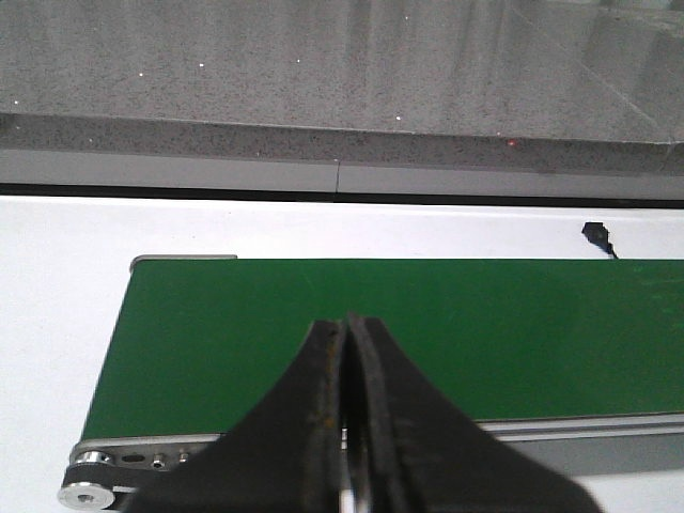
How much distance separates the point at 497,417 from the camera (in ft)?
1.055

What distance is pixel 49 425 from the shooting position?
1.196ft

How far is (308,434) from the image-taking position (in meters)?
0.070

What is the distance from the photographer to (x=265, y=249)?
0.536 metres

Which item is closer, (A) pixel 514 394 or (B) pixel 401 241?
(A) pixel 514 394

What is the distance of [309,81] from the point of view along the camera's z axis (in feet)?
2.120

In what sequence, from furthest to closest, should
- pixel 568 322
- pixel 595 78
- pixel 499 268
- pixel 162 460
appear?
1. pixel 595 78
2. pixel 499 268
3. pixel 568 322
4. pixel 162 460

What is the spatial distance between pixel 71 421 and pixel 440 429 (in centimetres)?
37.4

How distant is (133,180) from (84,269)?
0.131 metres

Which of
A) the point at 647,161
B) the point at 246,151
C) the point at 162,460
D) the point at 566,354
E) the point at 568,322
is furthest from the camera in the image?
the point at 647,161

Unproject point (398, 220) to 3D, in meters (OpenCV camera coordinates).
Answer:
(0.063, -0.014, 0.595)

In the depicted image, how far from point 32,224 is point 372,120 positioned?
1.200ft

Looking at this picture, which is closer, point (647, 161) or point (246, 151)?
point (246, 151)

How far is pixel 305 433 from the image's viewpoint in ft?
0.232

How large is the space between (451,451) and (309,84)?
610 mm

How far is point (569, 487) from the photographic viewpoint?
5.8 centimetres

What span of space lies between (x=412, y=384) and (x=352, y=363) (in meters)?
0.025

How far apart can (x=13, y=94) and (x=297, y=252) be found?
1.100 ft

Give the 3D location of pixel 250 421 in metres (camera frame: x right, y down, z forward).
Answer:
(-0.013, 0.027, 0.074)

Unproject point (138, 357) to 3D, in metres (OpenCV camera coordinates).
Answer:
(-0.130, 0.079, 0.334)

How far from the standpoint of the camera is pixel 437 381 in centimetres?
34.0

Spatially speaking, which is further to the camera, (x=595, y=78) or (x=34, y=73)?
(x=595, y=78)

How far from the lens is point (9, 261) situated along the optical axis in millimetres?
486
